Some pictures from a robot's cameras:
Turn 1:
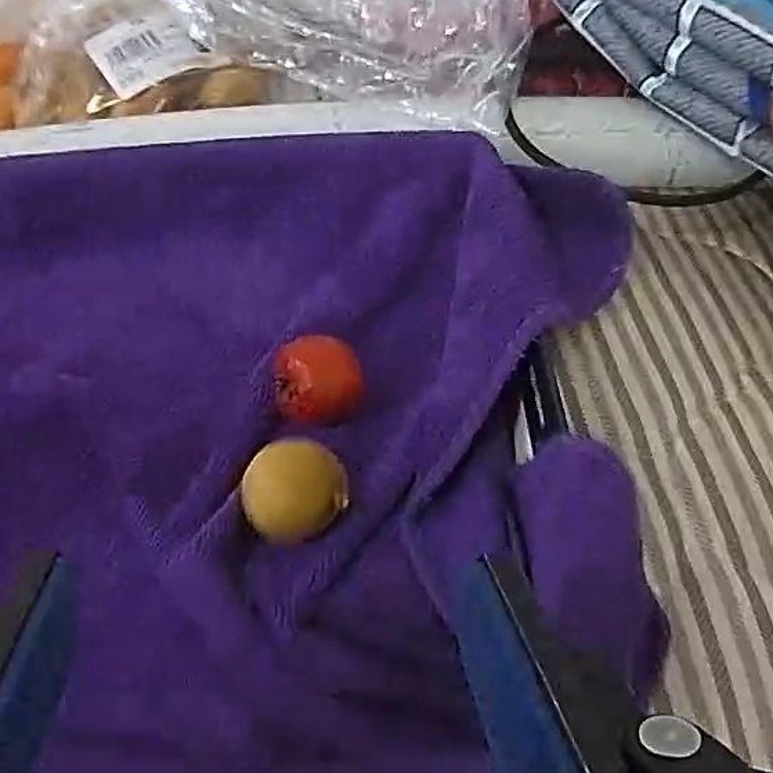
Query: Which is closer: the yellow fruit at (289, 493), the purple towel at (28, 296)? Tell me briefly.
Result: It's the yellow fruit.
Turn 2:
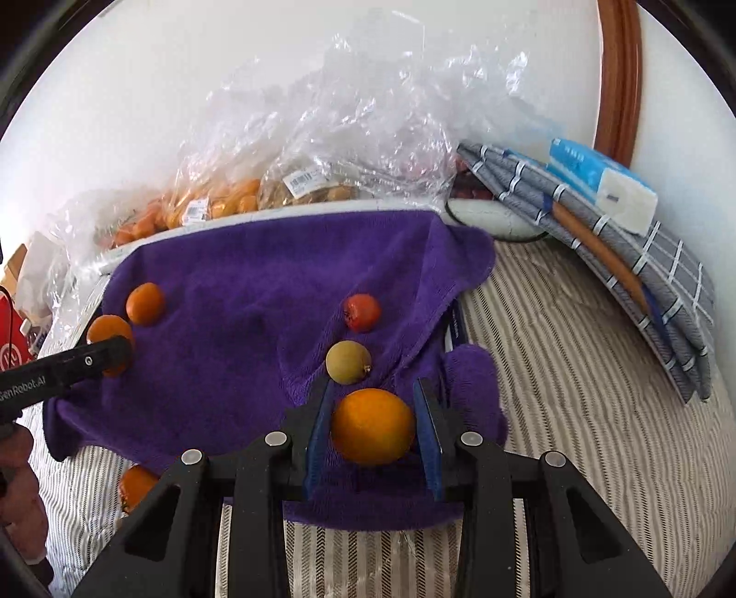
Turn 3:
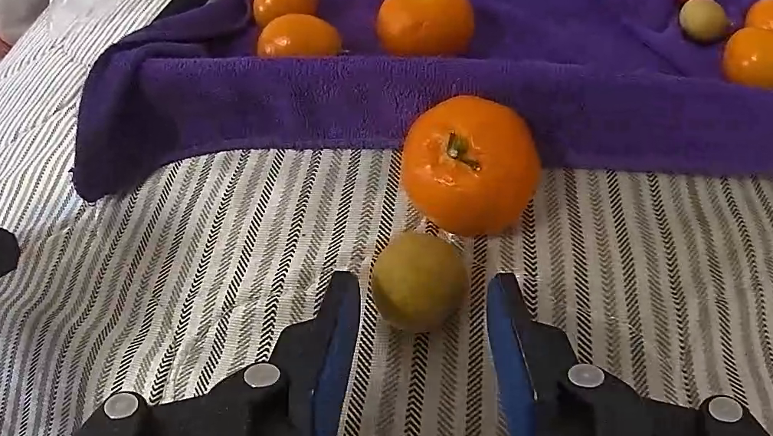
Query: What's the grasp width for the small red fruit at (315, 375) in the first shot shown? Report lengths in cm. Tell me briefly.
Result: About 2.3 cm across.
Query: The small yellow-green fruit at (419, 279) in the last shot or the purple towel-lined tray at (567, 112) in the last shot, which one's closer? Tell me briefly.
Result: The small yellow-green fruit is in front.
